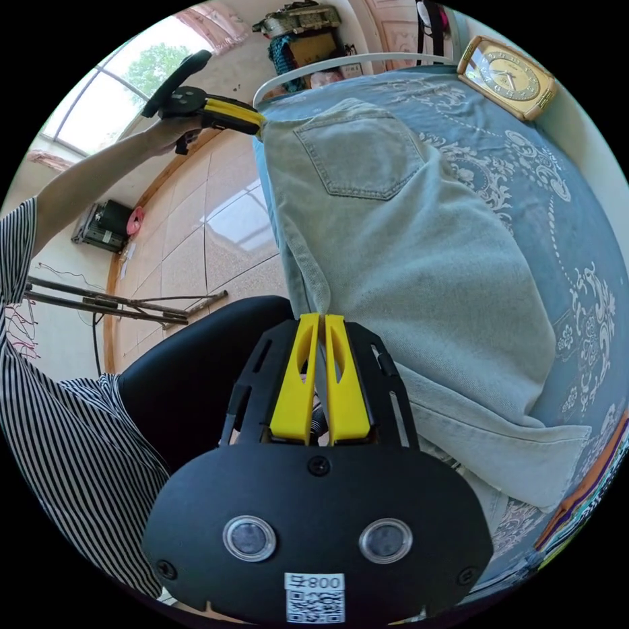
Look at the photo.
point 218,220 to point 265,287 dist (m): 0.761
depth reading for point 219,471 (m): 0.039
point 218,220 camera distance (m): 1.211
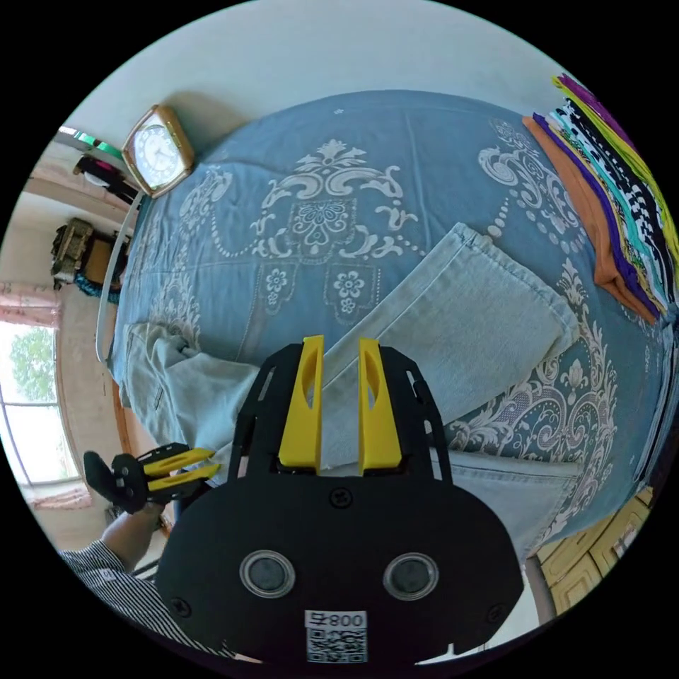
point 387,472 to point 274,444 dist (m): 0.041
depth reading for point 274,444 (m): 0.063
point 296,433 camera distance (m): 0.067
